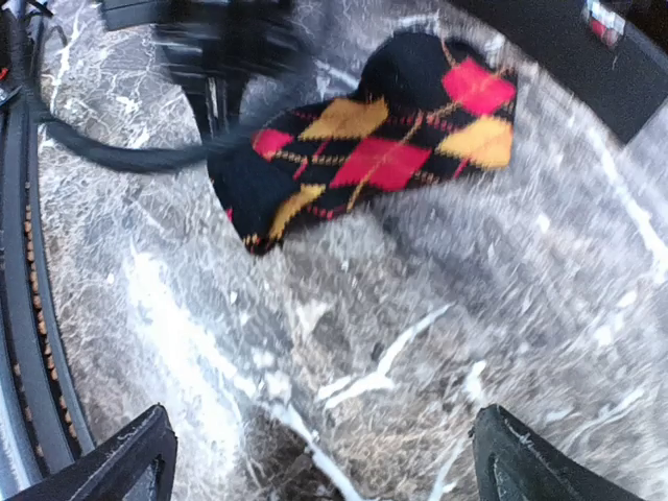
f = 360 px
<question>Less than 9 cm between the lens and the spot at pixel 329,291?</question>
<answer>No</answer>
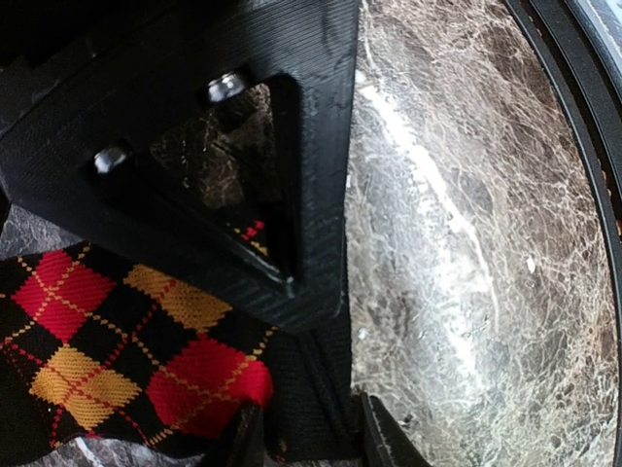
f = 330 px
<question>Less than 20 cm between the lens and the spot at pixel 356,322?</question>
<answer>Yes</answer>
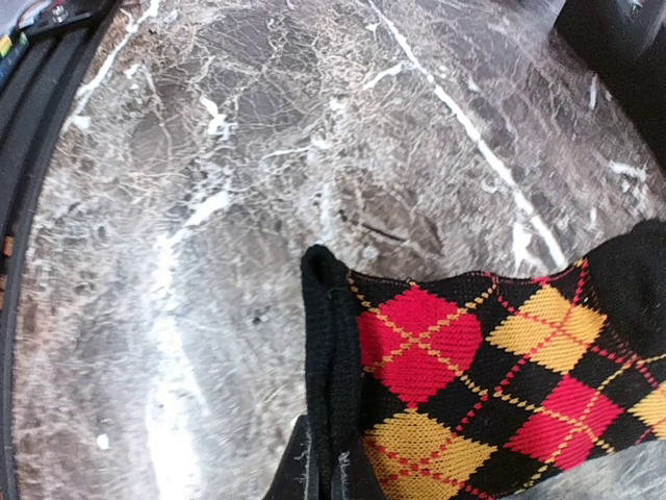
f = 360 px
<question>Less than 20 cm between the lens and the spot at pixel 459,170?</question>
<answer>Yes</answer>
